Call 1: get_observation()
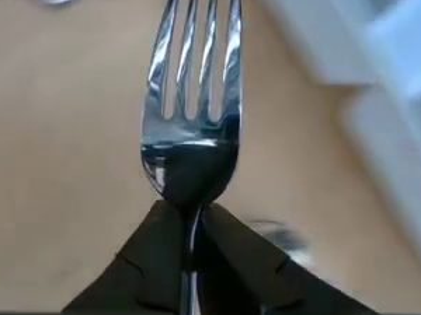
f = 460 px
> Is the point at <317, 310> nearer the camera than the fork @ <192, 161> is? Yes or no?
yes
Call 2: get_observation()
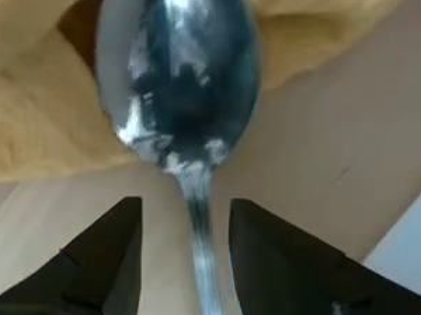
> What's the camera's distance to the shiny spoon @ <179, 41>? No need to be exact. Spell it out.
ninety millimetres
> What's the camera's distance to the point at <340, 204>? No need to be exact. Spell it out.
one hundred thirty-three millimetres
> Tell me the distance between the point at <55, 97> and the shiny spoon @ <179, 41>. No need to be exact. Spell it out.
thirty-one millimetres
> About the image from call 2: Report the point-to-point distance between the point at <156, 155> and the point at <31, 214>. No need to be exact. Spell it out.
forty-seven millimetres
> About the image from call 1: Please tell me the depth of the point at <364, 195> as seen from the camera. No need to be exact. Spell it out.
two hundred thirteen millimetres
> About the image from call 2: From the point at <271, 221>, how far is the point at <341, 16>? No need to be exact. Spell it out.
forty-nine millimetres
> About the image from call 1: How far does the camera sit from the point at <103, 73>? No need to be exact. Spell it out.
one hundred fifty-five millimetres
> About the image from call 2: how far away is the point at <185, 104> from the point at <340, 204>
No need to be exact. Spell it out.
sixty-one millimetres
